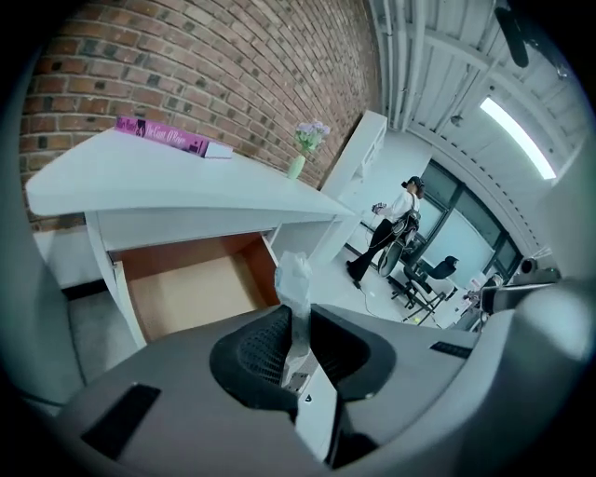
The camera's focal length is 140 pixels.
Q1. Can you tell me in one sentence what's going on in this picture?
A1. A gripper holds a small translucent item near a white desk with an open drawer, while a person in a cap stands in the background of a room with a brick-patterned wall.

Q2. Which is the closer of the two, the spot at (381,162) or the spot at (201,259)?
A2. The spot at (201,259).

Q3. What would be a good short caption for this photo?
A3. A gripper at work beside an open desk drawer.

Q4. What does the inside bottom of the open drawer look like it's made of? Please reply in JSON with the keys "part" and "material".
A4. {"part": "drawer bottom", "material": "wood or wood-look board"}

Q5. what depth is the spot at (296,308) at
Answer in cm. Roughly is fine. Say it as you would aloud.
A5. Nine centimetres.

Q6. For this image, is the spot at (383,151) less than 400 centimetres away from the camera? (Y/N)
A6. Y.

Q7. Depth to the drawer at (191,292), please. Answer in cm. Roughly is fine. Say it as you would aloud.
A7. Twenty-six centimetres.

